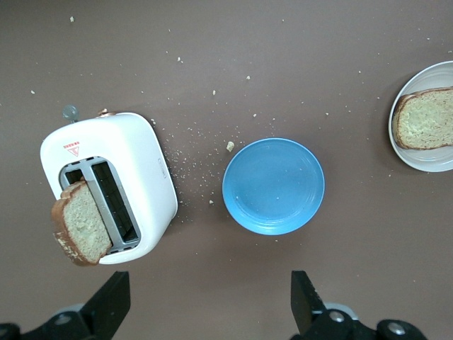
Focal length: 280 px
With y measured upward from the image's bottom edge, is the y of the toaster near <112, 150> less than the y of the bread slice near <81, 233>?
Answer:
no
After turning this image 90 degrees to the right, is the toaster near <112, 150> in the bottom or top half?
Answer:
top
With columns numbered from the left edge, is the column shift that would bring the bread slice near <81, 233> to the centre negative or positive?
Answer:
positive
